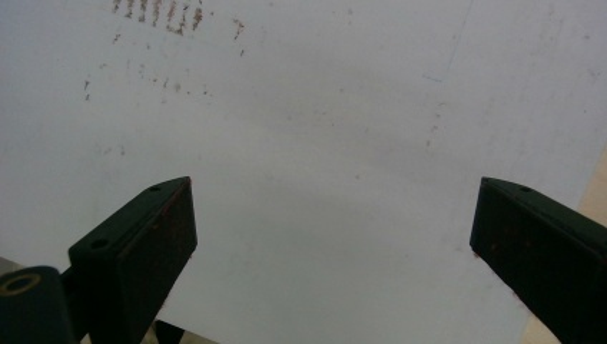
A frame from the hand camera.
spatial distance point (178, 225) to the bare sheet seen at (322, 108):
17.0 centimetres.
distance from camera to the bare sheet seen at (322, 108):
23.5 centimetres.
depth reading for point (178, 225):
8.5 centimetres.
